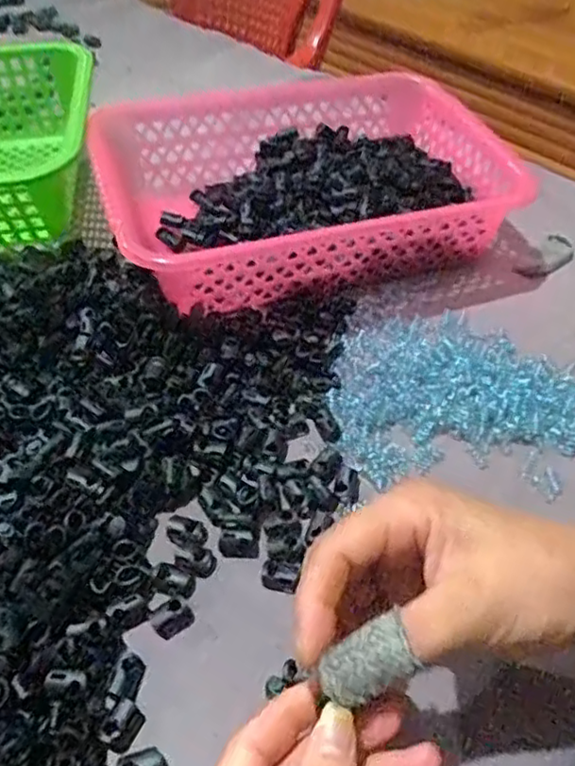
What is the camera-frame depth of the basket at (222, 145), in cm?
52.4
